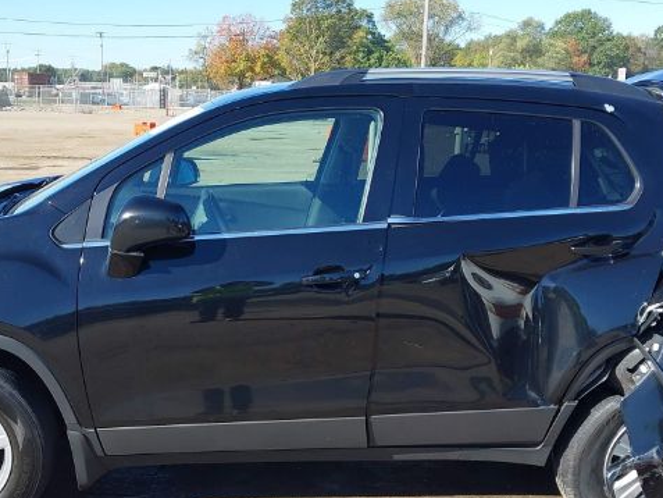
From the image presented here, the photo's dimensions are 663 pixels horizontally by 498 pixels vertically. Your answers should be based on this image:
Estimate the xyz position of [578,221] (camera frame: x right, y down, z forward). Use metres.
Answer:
(1.05, -0.11, 3.98)

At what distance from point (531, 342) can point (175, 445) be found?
158 cm

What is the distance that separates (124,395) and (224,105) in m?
1.33

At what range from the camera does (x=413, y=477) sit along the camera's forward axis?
182 inches

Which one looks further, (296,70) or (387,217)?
(296,70)

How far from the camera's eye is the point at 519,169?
4.04 meters

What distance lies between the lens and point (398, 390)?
387 centimetres

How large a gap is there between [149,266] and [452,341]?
51.3 inches

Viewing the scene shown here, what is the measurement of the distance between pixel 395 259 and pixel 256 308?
2.00ft

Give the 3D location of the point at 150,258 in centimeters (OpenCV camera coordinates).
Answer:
(-74, 4, 370)

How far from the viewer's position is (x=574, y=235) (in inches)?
155

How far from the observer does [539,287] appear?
3.91 m

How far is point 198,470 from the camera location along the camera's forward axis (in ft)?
15.2

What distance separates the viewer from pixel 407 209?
3876 millimetres

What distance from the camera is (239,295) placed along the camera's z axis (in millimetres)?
3704

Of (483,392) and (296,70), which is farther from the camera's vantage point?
(296,70)

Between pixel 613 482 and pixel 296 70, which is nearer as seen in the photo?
pixel 613 482

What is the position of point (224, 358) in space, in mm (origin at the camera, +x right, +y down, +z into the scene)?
(-445, 453, 3743)

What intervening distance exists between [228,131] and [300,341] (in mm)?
961

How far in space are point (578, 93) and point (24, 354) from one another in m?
2.65

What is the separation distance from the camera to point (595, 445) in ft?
13.4
